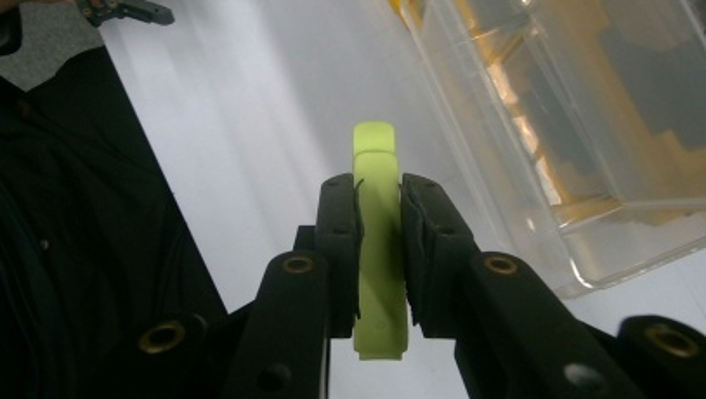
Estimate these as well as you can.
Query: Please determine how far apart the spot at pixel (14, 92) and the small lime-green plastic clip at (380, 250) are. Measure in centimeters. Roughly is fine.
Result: Around 64 centimeters
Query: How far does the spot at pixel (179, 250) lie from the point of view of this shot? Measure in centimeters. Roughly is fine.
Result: Around 48 centimeters
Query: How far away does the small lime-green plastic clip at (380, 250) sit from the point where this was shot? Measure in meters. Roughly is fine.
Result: Around 0.09 meters
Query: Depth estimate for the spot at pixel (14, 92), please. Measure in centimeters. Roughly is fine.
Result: Around 50 centimeters
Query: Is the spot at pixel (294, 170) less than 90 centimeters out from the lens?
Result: Yep
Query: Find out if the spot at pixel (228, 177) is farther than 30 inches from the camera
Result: Nope
